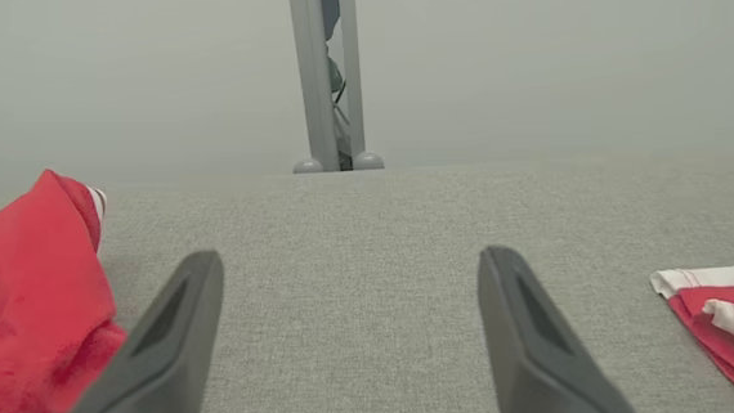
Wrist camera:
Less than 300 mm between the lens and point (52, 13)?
no
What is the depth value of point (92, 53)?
It's 709 mm away.
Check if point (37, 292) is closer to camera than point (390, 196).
yes
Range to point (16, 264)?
I'd say 240 mm.
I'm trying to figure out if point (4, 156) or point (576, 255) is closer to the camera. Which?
Point (576, 255) is the nearer one.
